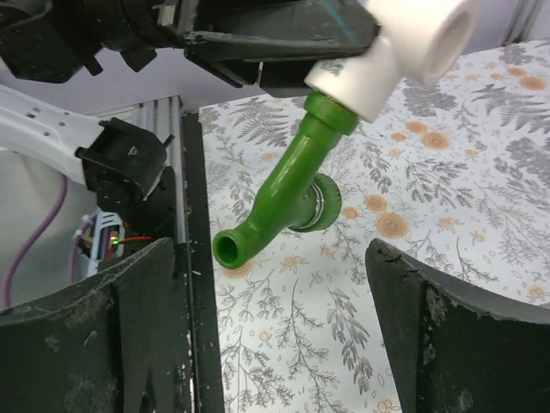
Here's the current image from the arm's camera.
Is the green faucet too far for the gripper's fingertips, given they can travel 6 centimeters at most? Return JSON.
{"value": false}

The green faucet is the goal: which vertical direction on screen gets the short white elbow fitting there? Return JSON.
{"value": "down"}

Quick one: in the image, is the green faucet right of the short white elbow fitting or left of it? Return JSON.
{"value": "left"}

